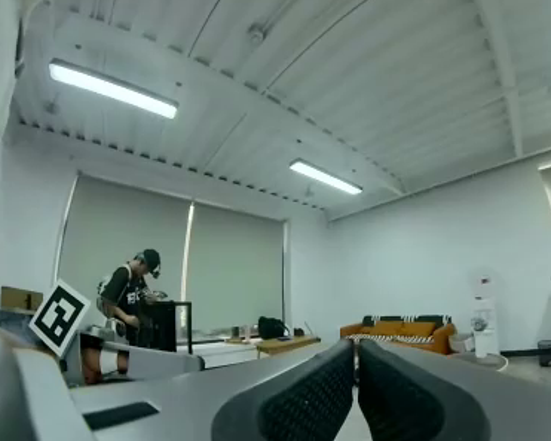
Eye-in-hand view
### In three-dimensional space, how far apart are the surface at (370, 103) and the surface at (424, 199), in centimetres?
206.3 centimetres

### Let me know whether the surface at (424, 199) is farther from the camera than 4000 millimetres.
no

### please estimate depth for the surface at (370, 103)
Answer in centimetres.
192.8 centimetres

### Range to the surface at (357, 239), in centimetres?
412.3 centimetres

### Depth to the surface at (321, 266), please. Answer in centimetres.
448.9 centimetres

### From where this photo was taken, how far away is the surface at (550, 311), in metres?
1.200 metres

